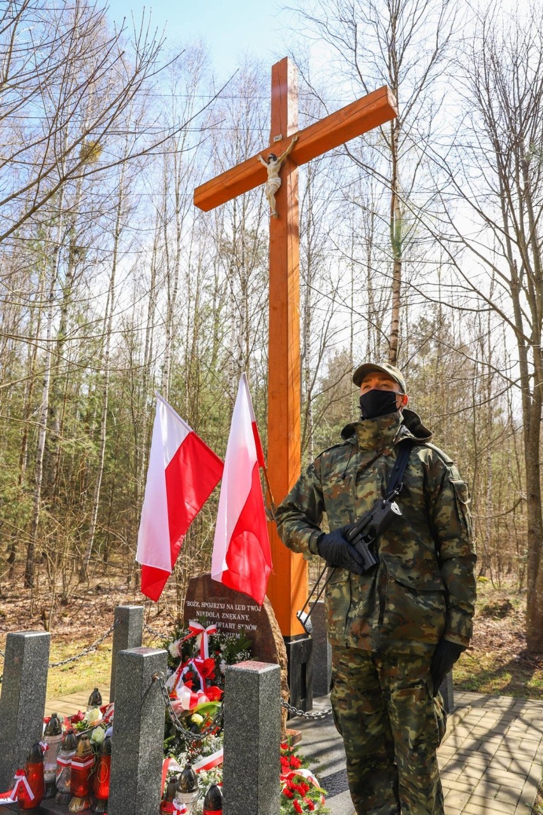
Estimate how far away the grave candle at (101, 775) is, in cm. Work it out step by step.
Opposite edges: (104, 737), (100, 814)
Real span ~ 40.5 cm
Apparent span = sqrt((104 - 100)**2 + (814 - 737)**2) = 77 px
Focal length ~ 560 px
Depth = focal length * real span / apparent span = 560 * 40.5 / 77 = 294.5 cm
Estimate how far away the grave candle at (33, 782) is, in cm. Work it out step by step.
Opposite edges: (40, 742), (28, 814)
Real span ~ 39.0 cm
Apparent span = sqrt((40 - 28)**2 + (814 - 742)**2) = 73 px
Depth = focal length * real span / apparent span = 560 * 39.0 / 73 = 299.2 cm
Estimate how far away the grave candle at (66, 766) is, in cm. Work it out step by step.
Opposite edges: (69, 729), (60, 804)
Real span ~ 40.6 cm
Apparent span = sqrt((69 - 60)**2 + (804 - 729)**2) = 76 px
Depth = focal length * real span / apparent span = 560 * 40.6 / 76 = 299.2 cm
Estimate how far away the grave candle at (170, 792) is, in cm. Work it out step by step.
Opposite edges: (173, 775), (165, 814)
Real span ~ 19.5 cm
Apparent span = sqrt((173 - 165)**2 + (814 - 775)**2) = 40 px
Depth = focal length * real span / apparent span = 560 * 19.5 / 40 = 273.0 cm
